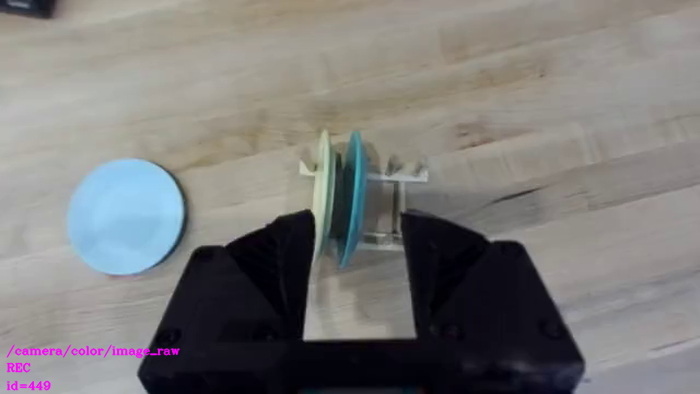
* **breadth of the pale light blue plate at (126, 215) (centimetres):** 12.1
